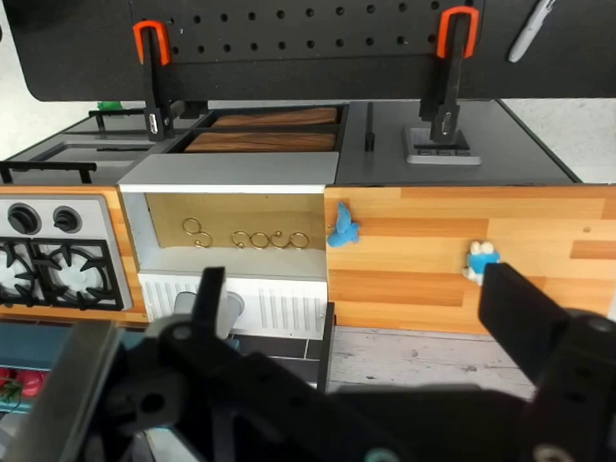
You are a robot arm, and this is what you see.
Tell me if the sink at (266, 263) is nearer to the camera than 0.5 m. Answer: no
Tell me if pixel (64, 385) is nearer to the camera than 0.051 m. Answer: no
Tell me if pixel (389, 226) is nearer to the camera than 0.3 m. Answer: no
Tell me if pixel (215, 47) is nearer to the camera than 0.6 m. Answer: yes
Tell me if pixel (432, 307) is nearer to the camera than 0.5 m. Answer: no
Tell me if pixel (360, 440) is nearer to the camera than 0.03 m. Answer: no
